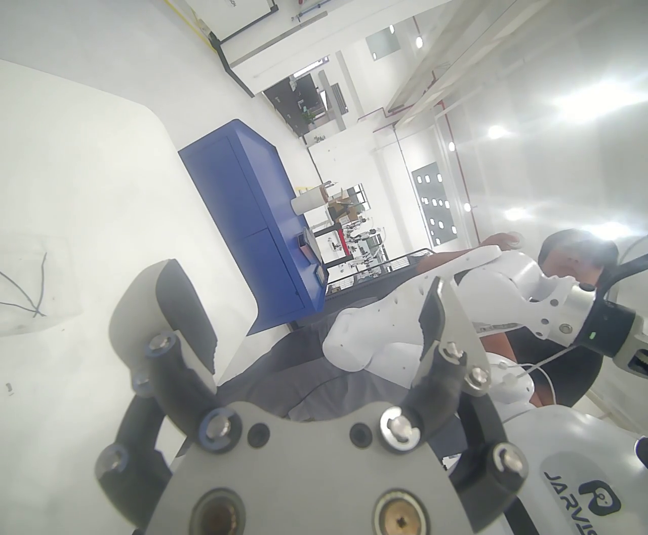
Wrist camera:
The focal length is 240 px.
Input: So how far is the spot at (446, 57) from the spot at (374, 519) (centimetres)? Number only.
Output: 711
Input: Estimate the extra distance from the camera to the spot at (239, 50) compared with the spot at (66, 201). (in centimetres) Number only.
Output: 331
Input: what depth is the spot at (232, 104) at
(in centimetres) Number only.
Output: 343
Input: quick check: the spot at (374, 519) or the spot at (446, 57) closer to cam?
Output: spot at (374, 519)
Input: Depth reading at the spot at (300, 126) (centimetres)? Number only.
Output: 612
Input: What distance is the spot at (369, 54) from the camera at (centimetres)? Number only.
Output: 537
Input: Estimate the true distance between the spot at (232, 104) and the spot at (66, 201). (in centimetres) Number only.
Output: 396
